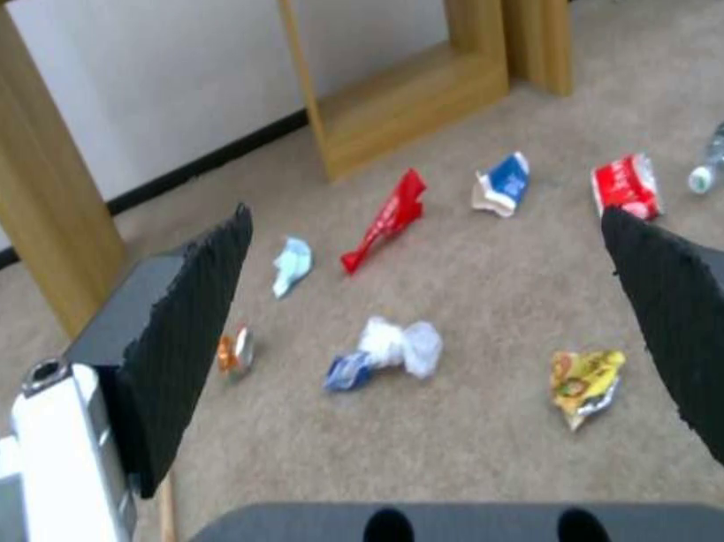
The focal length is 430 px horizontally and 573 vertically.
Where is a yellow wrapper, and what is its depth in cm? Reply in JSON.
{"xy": [588, 381], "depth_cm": 52.5}
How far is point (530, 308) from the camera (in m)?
0.669
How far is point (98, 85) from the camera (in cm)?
139.1
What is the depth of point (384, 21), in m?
1.586
